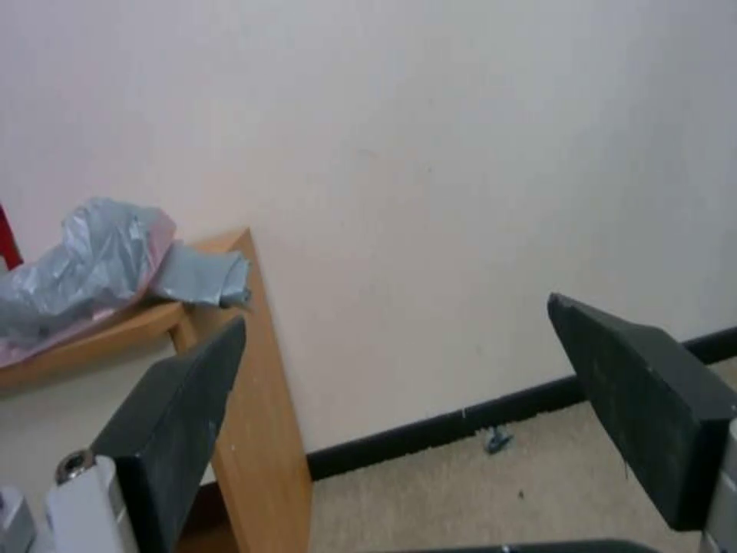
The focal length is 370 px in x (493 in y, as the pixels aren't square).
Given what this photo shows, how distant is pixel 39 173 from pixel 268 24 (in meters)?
0.450

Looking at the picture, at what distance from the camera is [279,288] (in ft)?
2.382

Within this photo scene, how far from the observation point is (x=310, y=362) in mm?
769

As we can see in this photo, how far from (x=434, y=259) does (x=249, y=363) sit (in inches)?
14.66

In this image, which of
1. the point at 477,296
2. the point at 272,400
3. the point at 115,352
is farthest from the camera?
the point at 477,296

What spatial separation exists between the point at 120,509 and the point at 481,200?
27.97 inches

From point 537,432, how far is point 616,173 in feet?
1.387

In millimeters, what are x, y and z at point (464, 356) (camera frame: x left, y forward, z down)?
(-202, 792, 122)

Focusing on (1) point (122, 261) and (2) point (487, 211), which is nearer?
(1) point (122, 261)

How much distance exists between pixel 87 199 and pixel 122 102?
15.0 cm

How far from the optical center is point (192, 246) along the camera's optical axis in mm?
684

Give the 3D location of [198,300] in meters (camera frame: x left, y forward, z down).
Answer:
(0.185, 0.402, 0.017)

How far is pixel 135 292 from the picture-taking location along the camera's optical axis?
0.399 m

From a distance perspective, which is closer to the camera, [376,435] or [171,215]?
[171,215]

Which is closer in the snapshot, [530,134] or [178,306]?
[178,306]

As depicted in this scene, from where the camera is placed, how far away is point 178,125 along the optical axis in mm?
645

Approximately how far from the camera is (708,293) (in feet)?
2.603

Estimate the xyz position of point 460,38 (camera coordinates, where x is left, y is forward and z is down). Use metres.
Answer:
(-0.157, 0.643, -0.313)

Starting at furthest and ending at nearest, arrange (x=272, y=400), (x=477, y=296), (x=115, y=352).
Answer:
(x=477, y=296) > (x=272, y=400) > (x=115, y=352)

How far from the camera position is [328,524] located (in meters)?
0.725

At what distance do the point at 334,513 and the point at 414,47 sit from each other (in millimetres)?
676

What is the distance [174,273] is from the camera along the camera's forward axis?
1.363 feet

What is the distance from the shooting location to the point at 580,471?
0.690 meters
